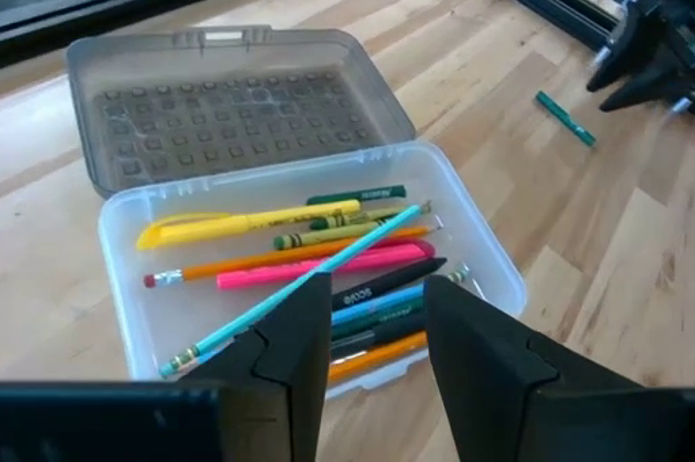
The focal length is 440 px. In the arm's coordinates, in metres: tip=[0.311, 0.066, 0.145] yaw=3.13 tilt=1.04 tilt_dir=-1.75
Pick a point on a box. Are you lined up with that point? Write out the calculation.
Box: at (124, 280)
Going straight down, the gripper lands at: (282, 435)
Gap right in the picture: about -0.097 m
Gap up in the picture: about 0.073 m
Picture right, in the arm's axes = (cos(yaw), sin(yaw)) = (cos(3.13), sin(3.13)) = (-1.000, 0.012)
Picture up, in the arm's axes = (-sin(yaw), cos(yaw)) = (-0.012, -1.000)
Move = gap right * picture right + gap up * picture up = -0.097 * (-1.000, 0.012) + 0.073 * (-0.012, -1.000) = (0.096, -0.074) m
Target = tip + move = (0.311, 0.066) + (0.096, -0.074) = (0.407, -0.008) m
Distance to move = sqrt(0.096^2 + (-0.074)^2) = 0.121 m
Lined up (within 0.02 m)? 0.121 >= 0.02, so no
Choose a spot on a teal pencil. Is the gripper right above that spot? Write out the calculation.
Teal pencil: at (346, 256)
Going straight down, the gripper lands at: (282, 435)
Gap right in the picture: about 0.027 m
Gap up in the picture: about 0.099 m
Picture right, in the arm's axes = (cos(yaw), sin(yaw)) = (cos(3.13), sin(3.13)) = (-1.000, 0.012)
Picture up, in the arm's axes = (-sin(yaw), cos(yaw)) = (-0.012, -1.000)
Move = gap right * picture right + gap up * picture up = 0.027 * (-1.000, 0.012) + 0.099 * (-0.012, -1.000) = (-0.028, -0.099) m
Target = tip + move = (0.311, 0.066) + (-0.028, -0.099) = (0.283, -0.033) m
Distance to move = sqrt((-0.028)^2 + (-0.099)^2) = 0.103 m
Lined up (within 0.02 m)? 0.103 >= 0.02, so no
